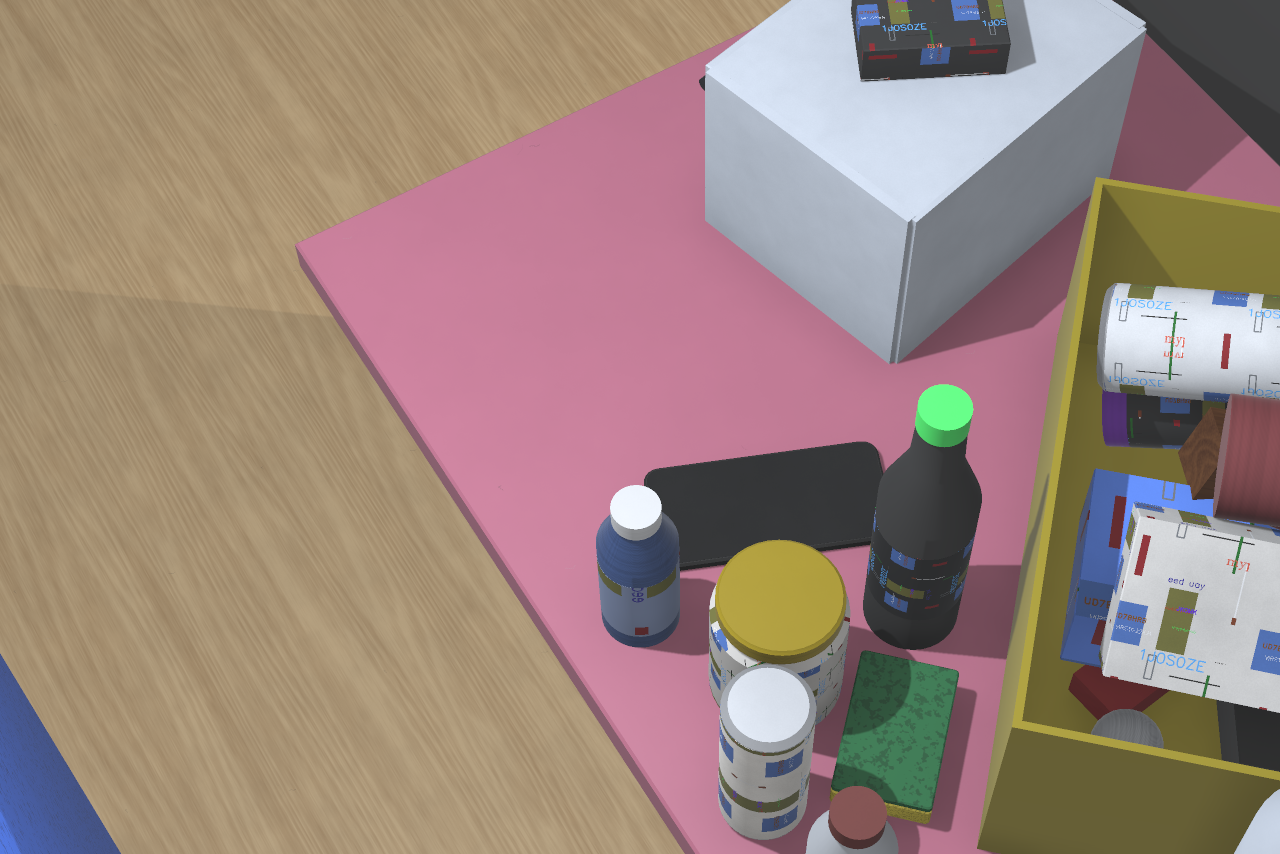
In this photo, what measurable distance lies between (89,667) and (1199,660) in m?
1.34

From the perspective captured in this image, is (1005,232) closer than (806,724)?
No

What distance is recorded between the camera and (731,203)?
1487 mm

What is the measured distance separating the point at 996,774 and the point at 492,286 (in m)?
0.52

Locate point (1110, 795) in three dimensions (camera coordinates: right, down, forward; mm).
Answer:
(256, 201, 1171)

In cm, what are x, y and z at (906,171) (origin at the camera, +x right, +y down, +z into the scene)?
(16.8, -16.1, 135.4)

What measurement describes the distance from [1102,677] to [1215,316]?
22.8 centimetres

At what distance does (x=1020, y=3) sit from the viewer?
1429mm

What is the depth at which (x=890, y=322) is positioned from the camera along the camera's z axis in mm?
1425

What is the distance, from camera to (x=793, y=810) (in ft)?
4.11

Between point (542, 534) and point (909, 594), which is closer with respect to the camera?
point (909, 594)

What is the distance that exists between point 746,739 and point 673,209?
493 millimetres

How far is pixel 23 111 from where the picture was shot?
2.61 m

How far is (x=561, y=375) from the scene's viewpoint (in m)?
1.46

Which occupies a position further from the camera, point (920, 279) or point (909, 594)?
point (920, 279)

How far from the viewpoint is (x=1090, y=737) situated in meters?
1.13

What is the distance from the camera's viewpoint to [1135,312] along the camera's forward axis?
50.07 inches
